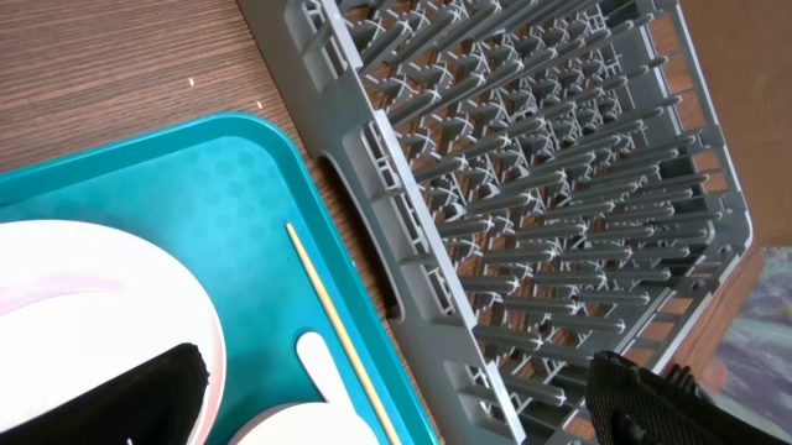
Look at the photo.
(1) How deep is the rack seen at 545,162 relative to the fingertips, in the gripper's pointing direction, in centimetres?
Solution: Roughly 36.4cm.
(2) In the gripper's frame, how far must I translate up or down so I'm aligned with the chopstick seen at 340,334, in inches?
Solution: Down by 6.0in.
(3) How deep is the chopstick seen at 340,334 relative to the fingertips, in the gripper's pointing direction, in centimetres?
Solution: Roughly 18.3cm.
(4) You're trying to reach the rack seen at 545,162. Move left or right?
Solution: Right.
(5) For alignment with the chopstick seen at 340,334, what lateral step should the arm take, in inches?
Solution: Left by 1.8in.
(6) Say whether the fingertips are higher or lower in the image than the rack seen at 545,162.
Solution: Lower.
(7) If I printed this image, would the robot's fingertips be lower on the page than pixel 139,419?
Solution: No.
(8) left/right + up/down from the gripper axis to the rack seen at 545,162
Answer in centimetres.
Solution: Right by 16.5cm / down by 6.4cm.
